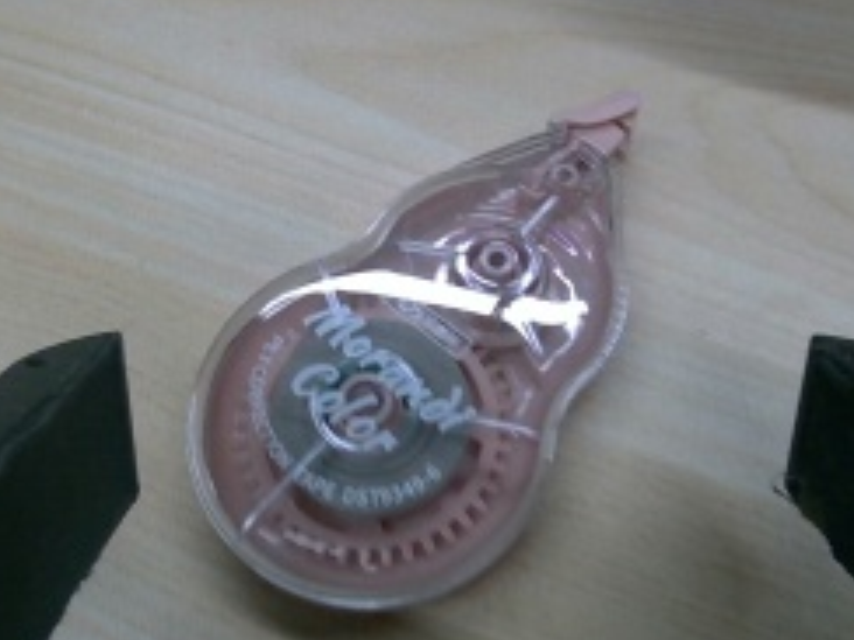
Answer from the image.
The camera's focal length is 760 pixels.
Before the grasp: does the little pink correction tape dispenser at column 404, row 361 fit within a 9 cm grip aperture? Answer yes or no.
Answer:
yes
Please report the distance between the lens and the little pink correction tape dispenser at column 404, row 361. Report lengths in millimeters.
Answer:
Around 109 mm.
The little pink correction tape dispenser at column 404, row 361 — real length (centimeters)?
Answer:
It's about 7.1 cm long.
